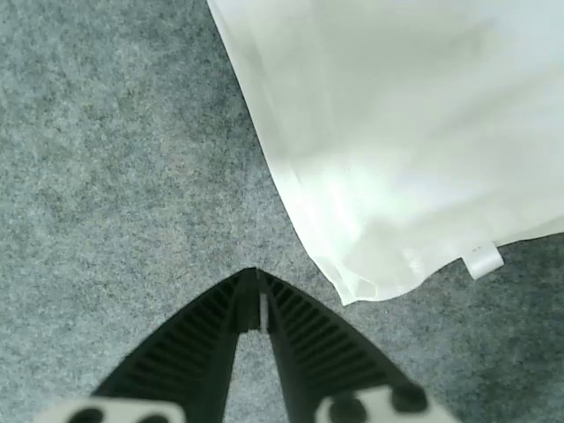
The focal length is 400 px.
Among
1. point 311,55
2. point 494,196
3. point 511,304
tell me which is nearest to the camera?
point 311,55

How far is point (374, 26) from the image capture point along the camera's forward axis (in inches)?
5.61

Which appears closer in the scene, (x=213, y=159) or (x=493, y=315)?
(x=213, y=159)

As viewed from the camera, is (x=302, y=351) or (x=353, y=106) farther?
(x=353, y=106)

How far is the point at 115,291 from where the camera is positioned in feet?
0.60

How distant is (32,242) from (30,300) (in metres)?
0.03

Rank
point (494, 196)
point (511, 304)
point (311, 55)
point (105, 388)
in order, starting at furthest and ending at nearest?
point (511, 304), point (494, 196), point (311, 55), point (105, 388)

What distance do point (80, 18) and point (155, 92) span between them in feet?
0.11

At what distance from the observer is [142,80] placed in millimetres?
148

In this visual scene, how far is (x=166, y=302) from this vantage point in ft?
0.61

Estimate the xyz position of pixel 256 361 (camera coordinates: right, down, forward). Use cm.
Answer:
(-1.2, 7.5, 20.1)

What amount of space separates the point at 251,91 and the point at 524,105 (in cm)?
10.5

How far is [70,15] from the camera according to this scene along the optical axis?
14.0 centimetres

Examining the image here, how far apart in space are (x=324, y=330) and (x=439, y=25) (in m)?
0.12

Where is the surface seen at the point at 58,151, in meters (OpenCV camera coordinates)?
(-0.088, -0.024, 0.158)

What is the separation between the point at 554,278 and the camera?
0.607 feet

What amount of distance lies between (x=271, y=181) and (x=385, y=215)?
51 mm

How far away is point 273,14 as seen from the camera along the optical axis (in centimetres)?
14.0

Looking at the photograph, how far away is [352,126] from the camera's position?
15.6 cm

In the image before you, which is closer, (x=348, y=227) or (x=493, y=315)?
(x=348, y=227)

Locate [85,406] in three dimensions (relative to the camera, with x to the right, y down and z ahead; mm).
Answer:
(-34, 34, 70)

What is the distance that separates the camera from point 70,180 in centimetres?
16.3

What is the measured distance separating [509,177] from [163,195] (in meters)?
0.14
